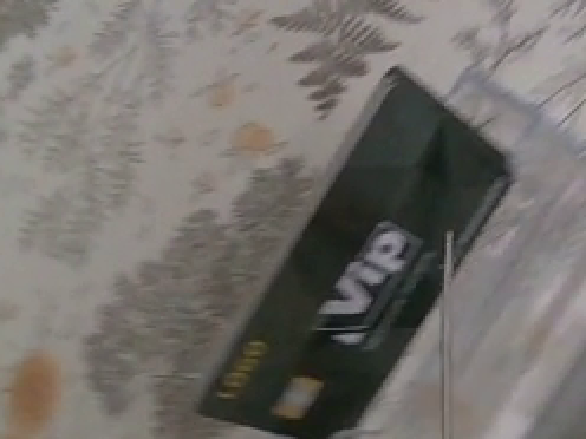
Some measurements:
Question: How far away does the black credit card at (x=355, y=286) sit from the point where this was shot in centimetres? Number only.
Answer: 21.7

Question: The black credit card at (x=355, y=286) — real length in centimetres? Number only.
Answer: 8.7

